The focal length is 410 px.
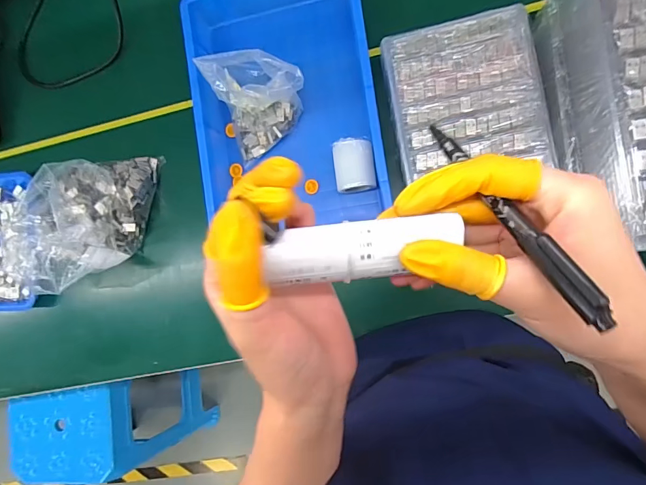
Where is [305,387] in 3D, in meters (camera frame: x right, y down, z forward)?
(-0.008, 0.068, 0.192)

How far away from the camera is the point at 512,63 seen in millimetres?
471

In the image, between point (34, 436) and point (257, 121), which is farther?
point (34, 436)

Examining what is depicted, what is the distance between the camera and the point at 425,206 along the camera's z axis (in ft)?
0.61

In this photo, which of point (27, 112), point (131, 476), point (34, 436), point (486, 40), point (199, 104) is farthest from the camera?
point (131, 476)

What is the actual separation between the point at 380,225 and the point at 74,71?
72.7 cm

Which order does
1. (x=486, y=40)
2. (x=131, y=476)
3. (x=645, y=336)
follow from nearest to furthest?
1. (x=645, y=336)
2. (x=486, y=40)
3. (x=131, y=476)

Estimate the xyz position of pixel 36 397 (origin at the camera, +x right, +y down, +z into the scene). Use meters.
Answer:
(-0.687, 0.371, 0.984)

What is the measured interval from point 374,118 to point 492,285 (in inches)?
15.24

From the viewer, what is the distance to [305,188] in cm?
58.2

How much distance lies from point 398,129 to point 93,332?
0.57 m

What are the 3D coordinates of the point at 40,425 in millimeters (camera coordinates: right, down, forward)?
(-685, 442, 992)

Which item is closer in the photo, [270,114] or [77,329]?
[270,114]

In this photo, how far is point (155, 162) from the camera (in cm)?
62.8

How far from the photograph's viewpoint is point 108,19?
0.67m

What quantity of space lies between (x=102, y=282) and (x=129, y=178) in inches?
7.51

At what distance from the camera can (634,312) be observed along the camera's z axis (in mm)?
168

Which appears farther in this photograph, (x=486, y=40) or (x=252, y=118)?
(x=252, y=118)

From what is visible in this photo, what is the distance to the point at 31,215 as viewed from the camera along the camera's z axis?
59.1 cm

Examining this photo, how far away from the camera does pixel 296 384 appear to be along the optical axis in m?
0.19

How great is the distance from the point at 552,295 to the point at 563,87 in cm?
39.9

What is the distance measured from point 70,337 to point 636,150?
805 mm

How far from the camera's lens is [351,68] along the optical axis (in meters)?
0.58
